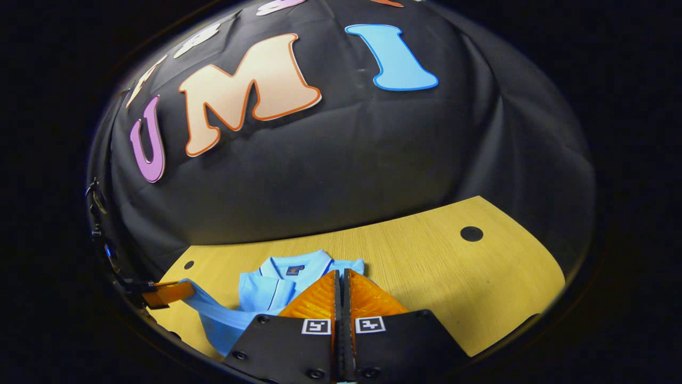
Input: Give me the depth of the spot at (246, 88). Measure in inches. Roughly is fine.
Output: Approx. 10in.
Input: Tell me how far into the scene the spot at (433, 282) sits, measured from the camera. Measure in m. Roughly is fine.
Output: Approx. 0.22m.
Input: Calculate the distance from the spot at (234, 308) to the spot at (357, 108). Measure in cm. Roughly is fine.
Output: Approx. 53cm.
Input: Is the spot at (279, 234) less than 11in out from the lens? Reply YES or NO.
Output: NO.
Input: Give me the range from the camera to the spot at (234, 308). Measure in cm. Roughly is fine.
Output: Approx. 22cm.
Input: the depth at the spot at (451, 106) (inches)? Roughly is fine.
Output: Approx. 12in.
